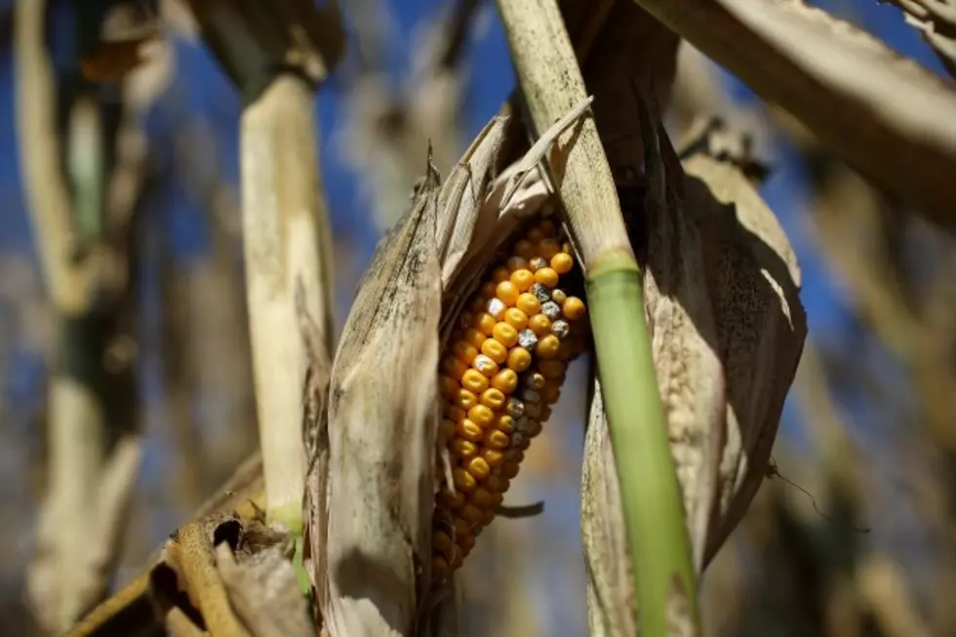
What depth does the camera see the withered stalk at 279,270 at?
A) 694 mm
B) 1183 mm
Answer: A
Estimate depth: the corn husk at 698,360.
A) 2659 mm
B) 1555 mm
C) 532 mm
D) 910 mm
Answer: C
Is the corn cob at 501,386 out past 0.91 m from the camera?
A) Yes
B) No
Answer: B
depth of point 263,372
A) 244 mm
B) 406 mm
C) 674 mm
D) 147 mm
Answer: C
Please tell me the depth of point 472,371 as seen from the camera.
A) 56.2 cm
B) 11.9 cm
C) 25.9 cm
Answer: A
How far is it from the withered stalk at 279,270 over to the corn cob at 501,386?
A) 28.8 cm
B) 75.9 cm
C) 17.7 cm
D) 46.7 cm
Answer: C
